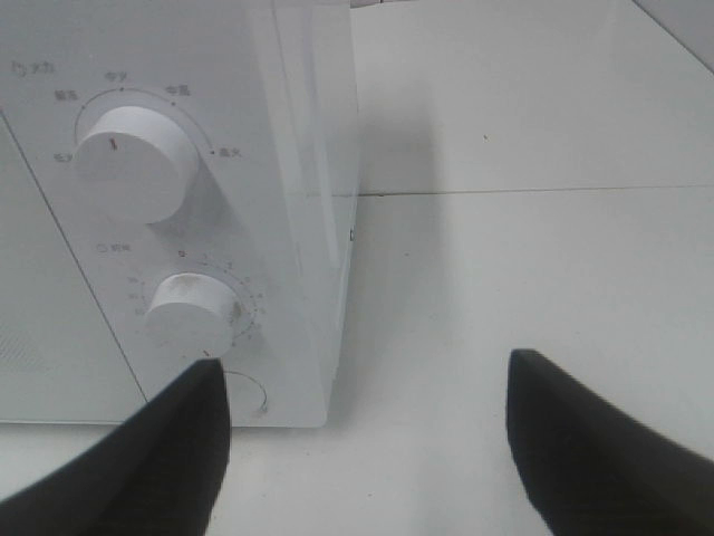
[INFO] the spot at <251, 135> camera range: 19cm
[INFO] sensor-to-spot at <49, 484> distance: 7cm
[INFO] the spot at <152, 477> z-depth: 10cm
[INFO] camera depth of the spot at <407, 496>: 28cm
